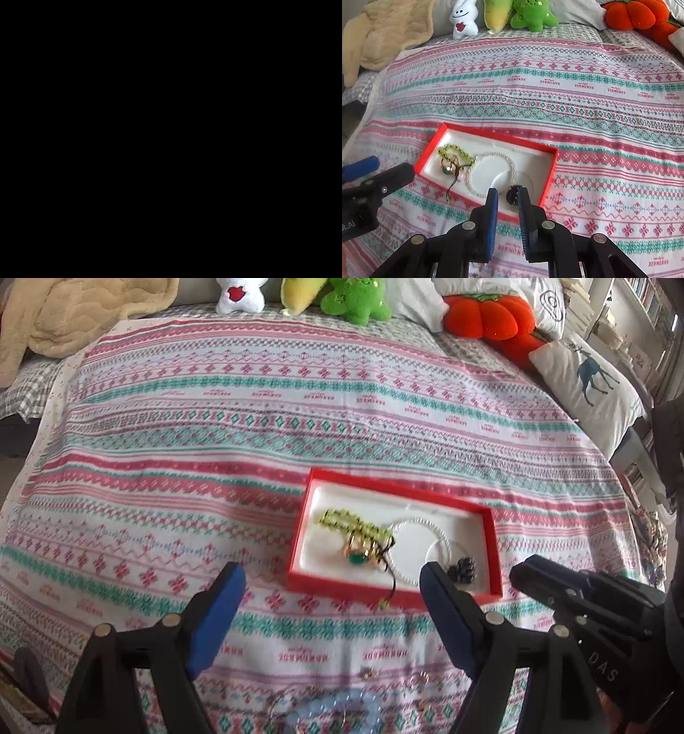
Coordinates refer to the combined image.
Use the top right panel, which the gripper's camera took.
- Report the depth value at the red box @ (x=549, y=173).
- 17.3 cm.
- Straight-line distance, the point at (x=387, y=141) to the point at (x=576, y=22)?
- About 76.9 cm.
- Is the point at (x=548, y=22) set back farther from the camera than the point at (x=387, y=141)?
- yes
